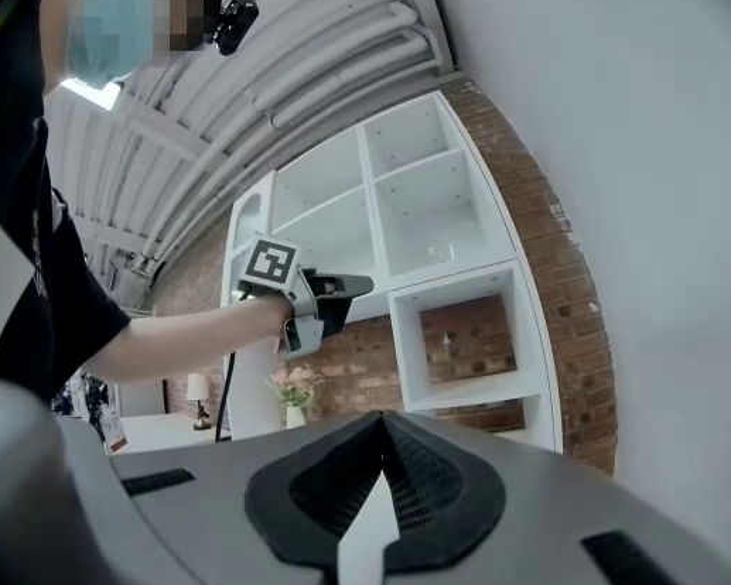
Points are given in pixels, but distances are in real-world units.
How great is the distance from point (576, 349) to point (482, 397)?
46.4 cm

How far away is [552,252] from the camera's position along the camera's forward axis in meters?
0.573

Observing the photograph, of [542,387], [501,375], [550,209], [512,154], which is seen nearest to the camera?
[542,387]

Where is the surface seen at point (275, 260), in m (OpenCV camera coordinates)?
(-0.114, -0.041, 0.261)

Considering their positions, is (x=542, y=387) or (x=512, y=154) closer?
(x=542, y=387)

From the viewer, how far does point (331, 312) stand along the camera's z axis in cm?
33.8

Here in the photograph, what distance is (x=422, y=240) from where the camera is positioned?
0.733 meters

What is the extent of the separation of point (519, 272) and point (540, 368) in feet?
0.623

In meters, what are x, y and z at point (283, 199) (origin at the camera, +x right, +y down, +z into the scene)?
(-0.353, -0.398, 0.862)

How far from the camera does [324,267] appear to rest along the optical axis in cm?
91.5

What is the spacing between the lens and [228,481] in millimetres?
39

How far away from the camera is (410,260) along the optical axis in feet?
2.422

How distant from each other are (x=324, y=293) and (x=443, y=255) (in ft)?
1.702

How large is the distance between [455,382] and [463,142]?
0.675m

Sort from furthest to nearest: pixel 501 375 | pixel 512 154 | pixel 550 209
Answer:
pixel 512 154
pixel 550 209
pixel 501 375

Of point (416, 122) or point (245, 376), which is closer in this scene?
point (416, 122)

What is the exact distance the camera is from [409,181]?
1.897ft

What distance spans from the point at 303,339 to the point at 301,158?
32.50 inches

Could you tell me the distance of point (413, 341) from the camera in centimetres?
53.2

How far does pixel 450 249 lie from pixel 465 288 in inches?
9.65

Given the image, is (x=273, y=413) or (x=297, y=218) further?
(x=273, y=413)

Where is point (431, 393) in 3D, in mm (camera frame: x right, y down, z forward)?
(159, 245, 468)

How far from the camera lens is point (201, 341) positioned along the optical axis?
0.223 m
